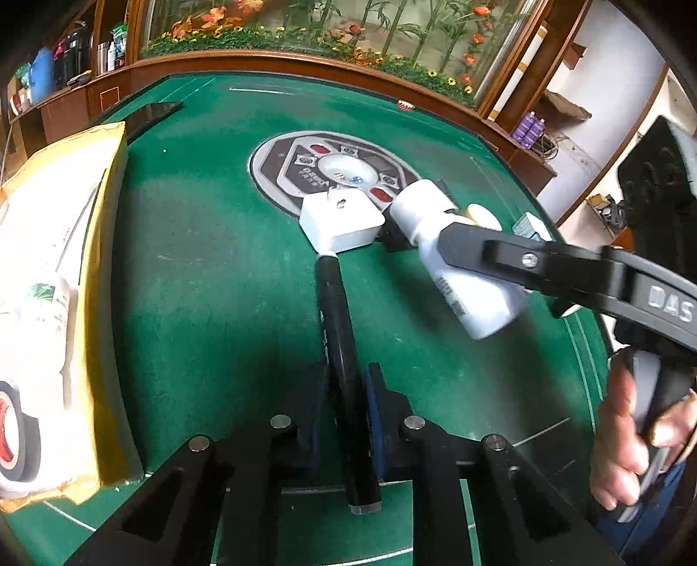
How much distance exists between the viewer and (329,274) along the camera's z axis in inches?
6.09

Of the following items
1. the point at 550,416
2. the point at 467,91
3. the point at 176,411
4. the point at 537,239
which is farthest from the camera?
the point at 467,91

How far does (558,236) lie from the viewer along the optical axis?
0.366 m

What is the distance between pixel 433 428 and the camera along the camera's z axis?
7.4 centimetres

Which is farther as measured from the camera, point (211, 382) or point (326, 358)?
point (326, 358)

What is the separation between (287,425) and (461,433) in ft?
0.392

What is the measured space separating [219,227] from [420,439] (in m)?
0.175

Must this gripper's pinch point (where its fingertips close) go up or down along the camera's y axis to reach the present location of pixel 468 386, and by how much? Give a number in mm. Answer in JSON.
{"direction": "down", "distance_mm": 23}

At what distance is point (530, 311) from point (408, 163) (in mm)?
229

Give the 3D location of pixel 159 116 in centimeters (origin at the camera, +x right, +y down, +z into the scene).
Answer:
(-24.3, -24.4, 22.5)

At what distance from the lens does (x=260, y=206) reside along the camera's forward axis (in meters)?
0.190

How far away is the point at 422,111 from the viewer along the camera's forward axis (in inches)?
19.82

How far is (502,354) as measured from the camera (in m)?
0.182

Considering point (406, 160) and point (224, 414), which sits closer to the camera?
point (224, 414)

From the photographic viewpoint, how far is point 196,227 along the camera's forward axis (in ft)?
0.535

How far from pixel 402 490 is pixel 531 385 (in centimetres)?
14.4

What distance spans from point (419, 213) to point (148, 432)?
0.559ft

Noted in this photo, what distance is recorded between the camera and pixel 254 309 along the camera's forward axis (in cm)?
14.6

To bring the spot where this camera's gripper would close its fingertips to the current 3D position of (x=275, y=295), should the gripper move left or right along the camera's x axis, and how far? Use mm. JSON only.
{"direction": "left", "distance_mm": 40}

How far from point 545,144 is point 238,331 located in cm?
178.9

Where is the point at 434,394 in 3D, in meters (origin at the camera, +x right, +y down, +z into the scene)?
(0.055, 0.057, 0.149)

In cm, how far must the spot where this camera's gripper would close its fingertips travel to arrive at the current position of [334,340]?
1.5

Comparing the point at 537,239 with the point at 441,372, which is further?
the point at 537,239

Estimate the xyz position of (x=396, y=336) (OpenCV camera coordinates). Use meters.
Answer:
(0.032, 0.022, 0.163)

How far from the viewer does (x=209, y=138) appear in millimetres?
228

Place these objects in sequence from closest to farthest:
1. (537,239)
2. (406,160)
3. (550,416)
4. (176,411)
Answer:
(176,411) → (550,416) → (537,239) → (406,160)

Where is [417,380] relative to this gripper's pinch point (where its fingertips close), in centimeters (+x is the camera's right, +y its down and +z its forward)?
(4.4, 1.3, 2.1)
